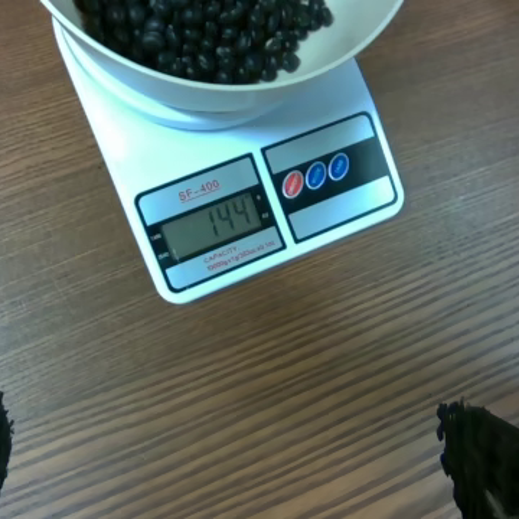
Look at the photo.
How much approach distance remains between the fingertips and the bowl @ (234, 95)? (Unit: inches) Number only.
4.6
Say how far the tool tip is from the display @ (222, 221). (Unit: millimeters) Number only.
165
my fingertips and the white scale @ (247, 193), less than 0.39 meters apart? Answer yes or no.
Yes.
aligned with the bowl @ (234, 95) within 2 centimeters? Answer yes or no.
No.
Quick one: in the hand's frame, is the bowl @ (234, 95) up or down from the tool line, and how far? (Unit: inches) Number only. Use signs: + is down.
-2.0
